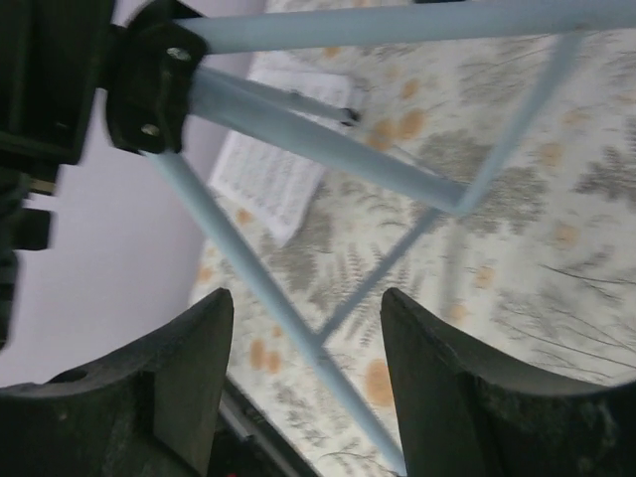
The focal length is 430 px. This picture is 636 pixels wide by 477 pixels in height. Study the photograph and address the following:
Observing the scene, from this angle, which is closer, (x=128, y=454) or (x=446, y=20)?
(x=128, y=454)

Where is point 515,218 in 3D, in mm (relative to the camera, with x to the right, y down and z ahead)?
(141, -14, 309)

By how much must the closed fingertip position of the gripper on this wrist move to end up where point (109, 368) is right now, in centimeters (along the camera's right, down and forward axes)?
(-3.5, 0.4, -7.1)

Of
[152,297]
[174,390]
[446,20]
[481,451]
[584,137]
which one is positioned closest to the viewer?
[481,451]

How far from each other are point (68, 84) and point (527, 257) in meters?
0.28

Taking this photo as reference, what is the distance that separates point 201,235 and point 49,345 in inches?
11.99

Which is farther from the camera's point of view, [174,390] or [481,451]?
[174,390]

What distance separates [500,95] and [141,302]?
655 millimetres

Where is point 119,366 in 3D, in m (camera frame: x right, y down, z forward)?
(-0.037, 0.024, 0.079)

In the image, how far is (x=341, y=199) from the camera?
0.47m

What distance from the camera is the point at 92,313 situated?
708 mm

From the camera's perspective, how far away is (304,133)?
21.7 cm

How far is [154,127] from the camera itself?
17.0 centimetres

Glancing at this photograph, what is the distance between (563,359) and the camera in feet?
0.87

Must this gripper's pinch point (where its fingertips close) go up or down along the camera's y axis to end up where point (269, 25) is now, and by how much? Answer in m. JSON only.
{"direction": "up", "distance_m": 0.102}

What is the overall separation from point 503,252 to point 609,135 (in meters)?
0.10

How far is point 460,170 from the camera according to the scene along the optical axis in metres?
0.35

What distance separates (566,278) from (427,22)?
188mm

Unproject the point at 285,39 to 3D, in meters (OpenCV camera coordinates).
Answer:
(-0.013, -0.078, 0.169)

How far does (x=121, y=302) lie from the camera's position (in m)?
0.73

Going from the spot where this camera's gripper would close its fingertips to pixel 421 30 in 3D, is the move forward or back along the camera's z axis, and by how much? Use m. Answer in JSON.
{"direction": "forward", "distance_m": 0.024}

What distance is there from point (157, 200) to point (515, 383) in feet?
2.44

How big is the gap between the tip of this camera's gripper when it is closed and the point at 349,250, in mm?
295

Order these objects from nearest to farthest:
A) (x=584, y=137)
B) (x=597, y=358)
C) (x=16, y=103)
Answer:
(x=16, y=103)
(x=597, y=358)
(x=584, y=137)

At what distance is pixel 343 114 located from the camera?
495 mm

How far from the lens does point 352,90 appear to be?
0.49 m

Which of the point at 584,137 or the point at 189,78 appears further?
the point at 584,137
